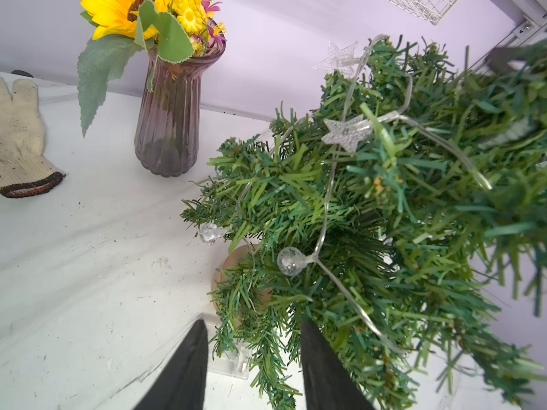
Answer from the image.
Prompt: Which of these is closer to the viewer: pixel x=417, y=120 or pixel x=203, y=37?
Response: pixel x=417, y=120

Prompt: Which of these is closer to the viewer: pixel x=72, y=292 or pixel x=115, y=175?
Response: pixel x=72, y=292

Prompt: Which of these is closer to the viewer: pixel x=167, y=78 or pixel x=377, y=87?
Response: pixel x=377, y=87

